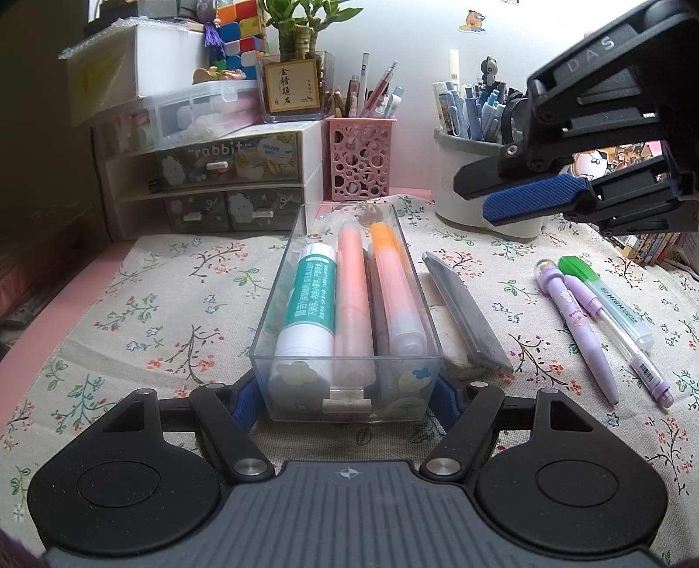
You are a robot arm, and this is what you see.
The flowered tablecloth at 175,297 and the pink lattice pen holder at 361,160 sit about 243 mm from each other.
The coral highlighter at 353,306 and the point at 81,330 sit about 203 mm from each other.
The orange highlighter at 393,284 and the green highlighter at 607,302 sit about 178 mm from each other.
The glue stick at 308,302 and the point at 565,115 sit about 138 mm from each other.
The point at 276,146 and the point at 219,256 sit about 103 mm from each other.
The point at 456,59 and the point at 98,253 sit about 483 mm from each other.
